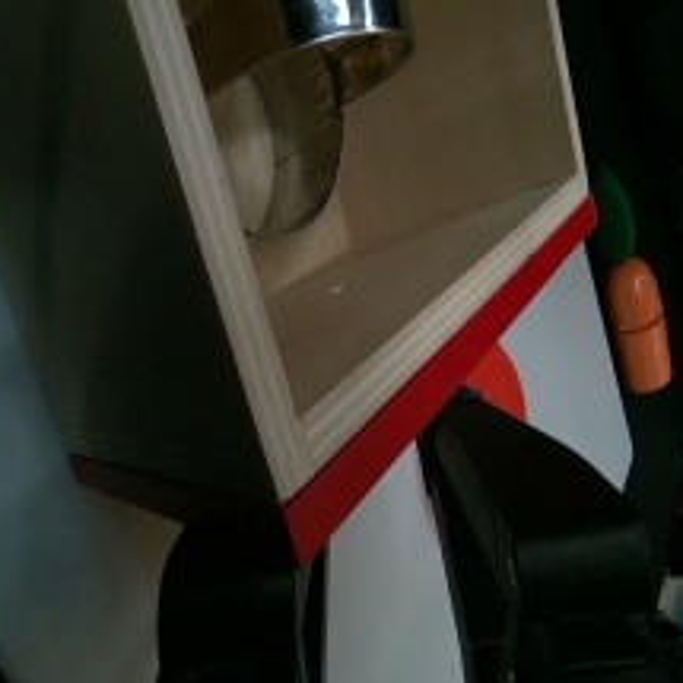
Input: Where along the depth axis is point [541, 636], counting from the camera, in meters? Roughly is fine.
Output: approximately 0.07 m
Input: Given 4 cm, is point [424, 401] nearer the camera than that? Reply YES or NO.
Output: NO
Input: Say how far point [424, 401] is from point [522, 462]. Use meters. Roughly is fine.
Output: approximately 0.02 m
